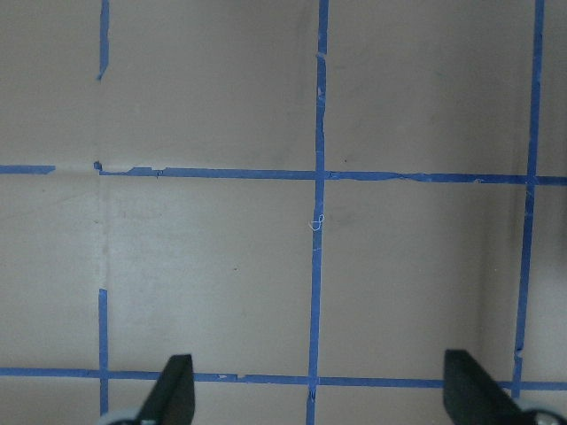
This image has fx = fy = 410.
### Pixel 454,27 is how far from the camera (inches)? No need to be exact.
18 in

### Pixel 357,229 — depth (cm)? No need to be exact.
47 cm

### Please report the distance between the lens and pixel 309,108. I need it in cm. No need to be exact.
46 cm

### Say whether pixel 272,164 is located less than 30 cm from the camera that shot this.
no

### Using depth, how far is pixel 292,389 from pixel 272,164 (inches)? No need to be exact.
10 in

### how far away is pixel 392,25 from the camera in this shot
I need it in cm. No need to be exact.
46 cm

